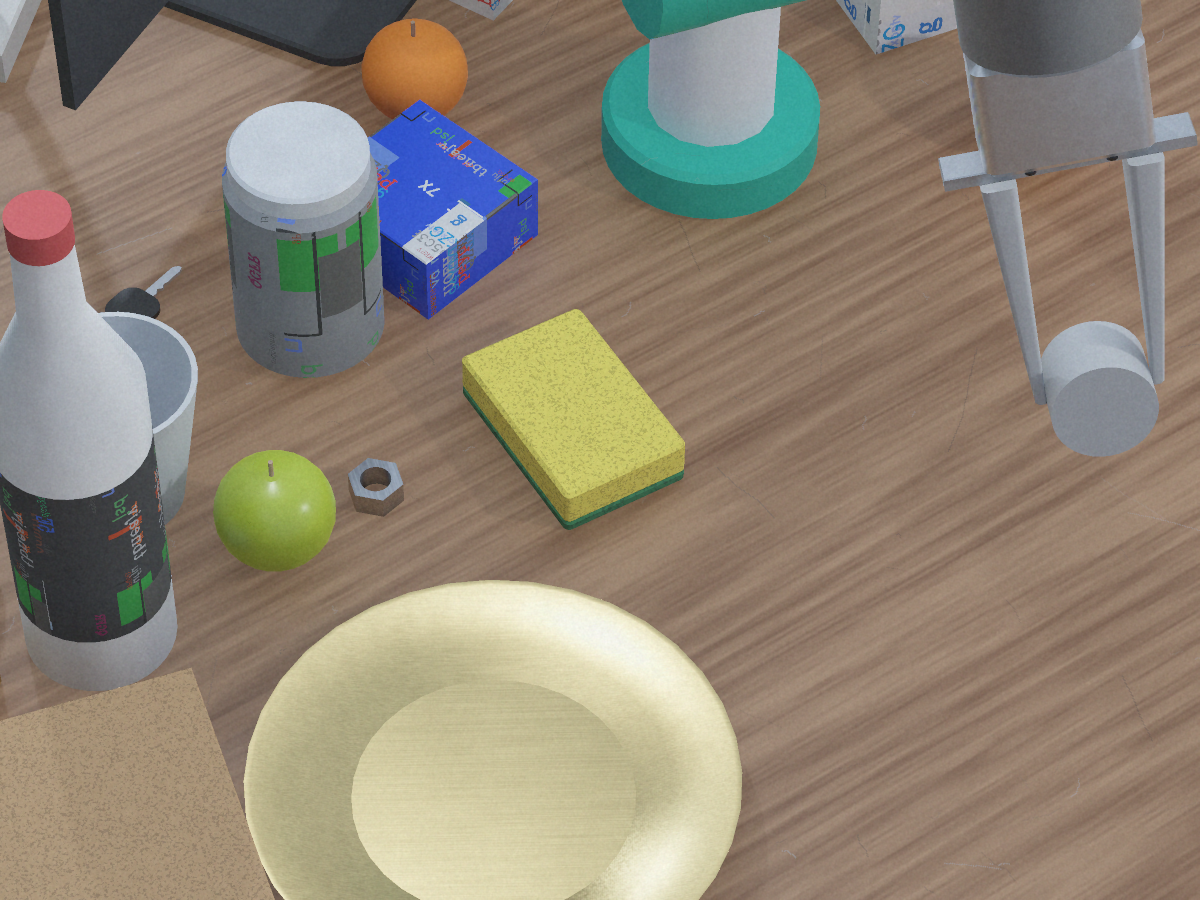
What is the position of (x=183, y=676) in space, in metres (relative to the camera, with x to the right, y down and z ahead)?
(-0.196, 0.107, 1.705)

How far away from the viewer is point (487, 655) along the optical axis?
179.4 centimetres

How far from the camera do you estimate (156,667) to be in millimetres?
1796

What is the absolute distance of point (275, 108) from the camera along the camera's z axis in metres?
1.86

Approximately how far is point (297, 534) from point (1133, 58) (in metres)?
0.54

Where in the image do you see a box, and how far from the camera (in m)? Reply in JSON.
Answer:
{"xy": [445, 208], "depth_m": 1.939}

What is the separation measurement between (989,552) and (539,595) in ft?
0.77

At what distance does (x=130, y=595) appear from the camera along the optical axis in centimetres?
174.1

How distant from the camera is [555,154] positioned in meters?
2.03

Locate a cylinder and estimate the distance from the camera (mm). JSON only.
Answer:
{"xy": [1099, 389], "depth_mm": 1551}

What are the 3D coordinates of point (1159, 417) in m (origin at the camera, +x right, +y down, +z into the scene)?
(0.296, -0.017, 1.910)

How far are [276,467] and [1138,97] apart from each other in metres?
0.53

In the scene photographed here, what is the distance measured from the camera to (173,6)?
2.10 meters

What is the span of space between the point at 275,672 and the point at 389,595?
7.3 cm

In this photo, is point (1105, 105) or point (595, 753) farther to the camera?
point (595, 753)

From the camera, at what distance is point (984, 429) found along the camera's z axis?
1.90m

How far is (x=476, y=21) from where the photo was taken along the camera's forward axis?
2.10m

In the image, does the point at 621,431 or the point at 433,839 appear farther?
the point at 621,431

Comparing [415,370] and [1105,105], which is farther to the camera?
[415,370]
